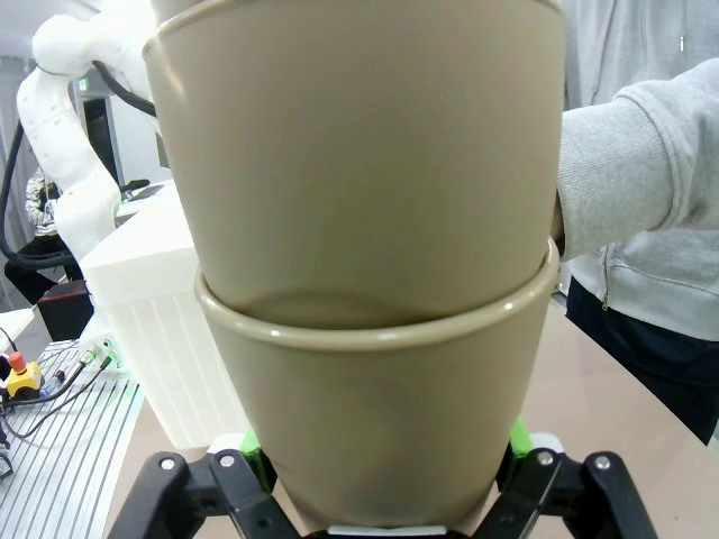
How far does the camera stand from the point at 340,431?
0.074 meters

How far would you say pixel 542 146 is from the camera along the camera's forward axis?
0.059 meters

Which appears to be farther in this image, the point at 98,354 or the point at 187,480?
the point at 98,354

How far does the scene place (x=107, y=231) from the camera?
26.20 inches

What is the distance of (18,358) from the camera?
0.659m

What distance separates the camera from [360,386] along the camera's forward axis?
6.7 centimetres

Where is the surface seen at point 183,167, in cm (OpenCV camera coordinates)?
(-2.9, -1.9, 6.3)

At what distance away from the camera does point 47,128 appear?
0.555 m

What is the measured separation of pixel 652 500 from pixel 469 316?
1.187ft

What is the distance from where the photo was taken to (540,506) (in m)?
0.076

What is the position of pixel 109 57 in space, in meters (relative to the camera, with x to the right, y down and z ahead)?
(-0.462, -0.412, 0.576)

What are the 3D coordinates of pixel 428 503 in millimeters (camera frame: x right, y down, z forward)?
(17, 54, 87)

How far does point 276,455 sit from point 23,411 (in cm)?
92.7

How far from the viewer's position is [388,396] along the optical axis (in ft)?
0.222

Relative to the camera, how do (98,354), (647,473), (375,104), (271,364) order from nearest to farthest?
(375,104) → (271,364) → (647,473) → (98,354)

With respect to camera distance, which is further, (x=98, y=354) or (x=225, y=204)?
(x=98, y=354)

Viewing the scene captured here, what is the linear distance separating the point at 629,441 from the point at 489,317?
39.3 cm

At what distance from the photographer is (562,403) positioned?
0.396 meters

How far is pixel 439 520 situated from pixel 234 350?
0.069 m

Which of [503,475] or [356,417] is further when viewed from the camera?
[503,475]

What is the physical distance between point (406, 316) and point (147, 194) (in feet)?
9.829

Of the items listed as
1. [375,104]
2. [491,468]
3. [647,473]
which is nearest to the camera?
[375,104]

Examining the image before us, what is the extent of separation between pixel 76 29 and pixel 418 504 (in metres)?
0.841
